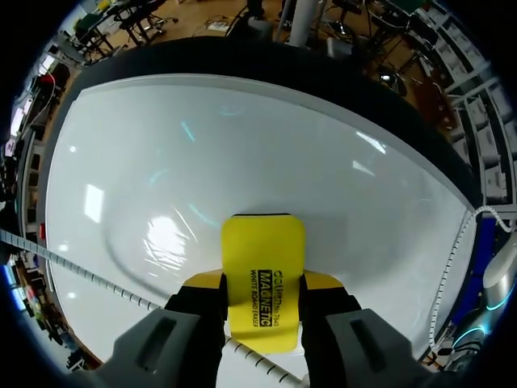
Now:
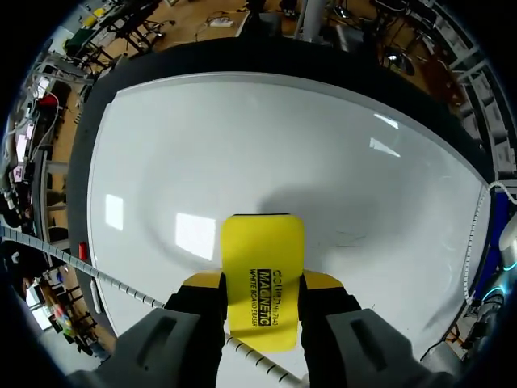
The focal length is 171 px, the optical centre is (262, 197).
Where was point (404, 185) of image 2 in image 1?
[318, 204]
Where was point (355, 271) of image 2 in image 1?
hidden
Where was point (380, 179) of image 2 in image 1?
[270, 192]
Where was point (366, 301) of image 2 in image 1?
hidden
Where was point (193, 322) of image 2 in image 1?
on the gripper
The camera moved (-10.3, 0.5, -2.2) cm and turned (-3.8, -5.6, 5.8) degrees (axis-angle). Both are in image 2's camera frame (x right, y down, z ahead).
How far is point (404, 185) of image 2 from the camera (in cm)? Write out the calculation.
In image 1: (318, 204)
Lens distortion: too large to triangulate
Depth ~ 13.9 cm
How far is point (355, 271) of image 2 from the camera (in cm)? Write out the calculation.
In image 1: hidden, so can't triangulate
Depth ~ 14.6 cm
